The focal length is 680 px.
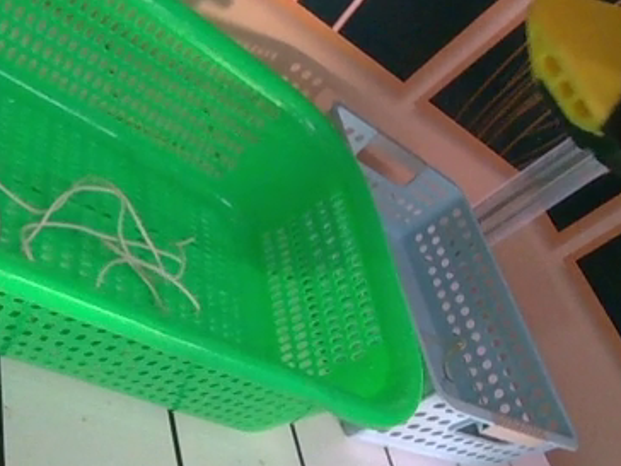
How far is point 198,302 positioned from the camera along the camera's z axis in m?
0.425

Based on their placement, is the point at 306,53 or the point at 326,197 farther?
the point at 306,53

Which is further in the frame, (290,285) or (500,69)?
(500,69)

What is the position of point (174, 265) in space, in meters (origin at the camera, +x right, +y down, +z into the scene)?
(-0.088, 0.021, 0.430)

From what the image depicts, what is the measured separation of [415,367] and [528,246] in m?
0.539

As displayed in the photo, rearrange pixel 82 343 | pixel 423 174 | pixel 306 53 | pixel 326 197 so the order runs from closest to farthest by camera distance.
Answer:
pixel 82 343 < pixel 326 197 < pixel 306 53 < pixel 423 174

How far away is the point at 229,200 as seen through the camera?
1.678ft

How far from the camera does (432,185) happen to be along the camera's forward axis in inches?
27.60

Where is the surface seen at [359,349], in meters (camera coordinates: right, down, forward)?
(0.029, 0.070, 0.404)

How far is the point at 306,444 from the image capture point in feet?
1.404

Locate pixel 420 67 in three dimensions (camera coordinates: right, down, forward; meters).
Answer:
(0.105, -0.158, 0.681)

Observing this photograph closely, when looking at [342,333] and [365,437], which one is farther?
[365,437]

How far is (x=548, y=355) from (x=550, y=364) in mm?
10

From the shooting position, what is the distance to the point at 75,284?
8.93 inches

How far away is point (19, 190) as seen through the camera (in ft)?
1.200

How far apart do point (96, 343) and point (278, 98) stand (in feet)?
0.849

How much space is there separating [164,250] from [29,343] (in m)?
0.161

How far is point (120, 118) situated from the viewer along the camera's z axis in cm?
45.6

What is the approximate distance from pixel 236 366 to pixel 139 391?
8.1 cm

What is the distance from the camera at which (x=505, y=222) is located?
88.6cm

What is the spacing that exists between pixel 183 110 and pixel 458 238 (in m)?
0.344

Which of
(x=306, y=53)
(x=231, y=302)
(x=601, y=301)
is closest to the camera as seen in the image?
(x=231, y=302)

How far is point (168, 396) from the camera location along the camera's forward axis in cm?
33.0
